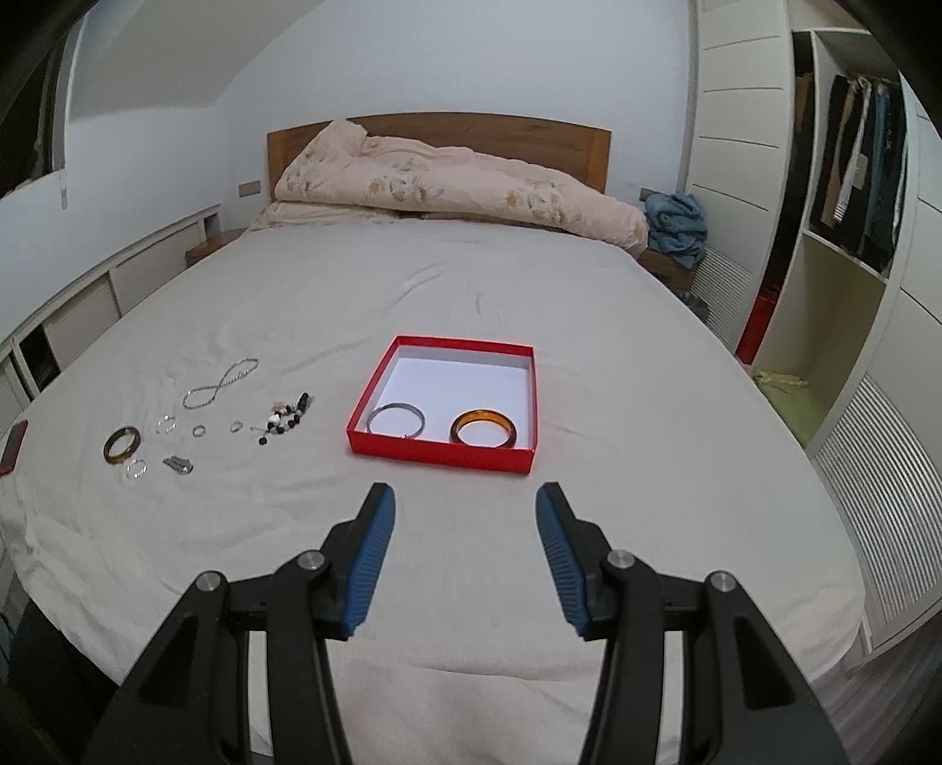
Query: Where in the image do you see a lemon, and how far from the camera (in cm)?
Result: This photo doesn't show any lemon.
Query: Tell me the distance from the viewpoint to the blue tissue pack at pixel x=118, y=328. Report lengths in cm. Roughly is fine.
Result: There isn't a blue tissue pack in this view.
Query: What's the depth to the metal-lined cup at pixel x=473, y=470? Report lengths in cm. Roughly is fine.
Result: I can't spot any metal-lined cup.
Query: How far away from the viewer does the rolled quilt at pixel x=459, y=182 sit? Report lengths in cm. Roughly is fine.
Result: roughly 128 cm
